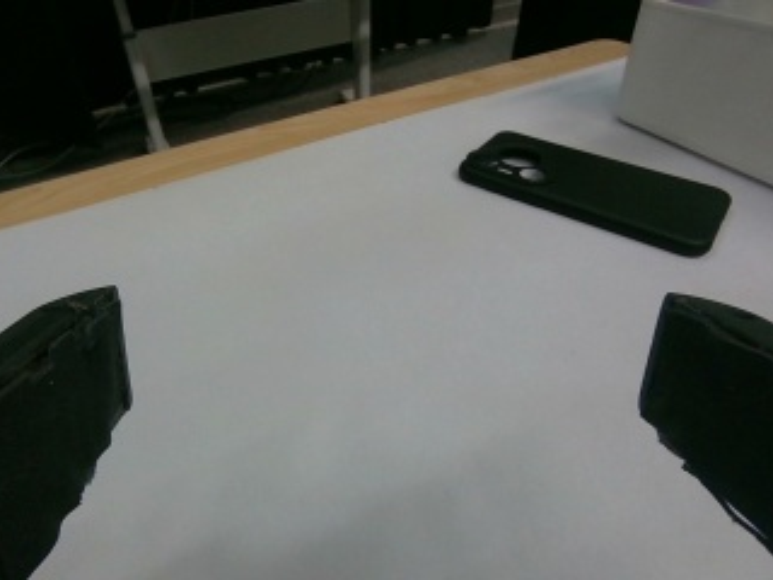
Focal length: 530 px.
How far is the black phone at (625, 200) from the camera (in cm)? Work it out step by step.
Actual size ≈ 15.8 cm
Edge pixels: (467, 157), (718, 226)
Size in the image = √((718 - 467)² + (226 - 157)²) = 260 px
Depth = focal length × actual size / size in the image = 530 × 15.8 / 260 = 32.2 cm
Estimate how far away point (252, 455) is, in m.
0.217
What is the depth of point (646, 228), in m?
0.310
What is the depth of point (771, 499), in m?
0.068
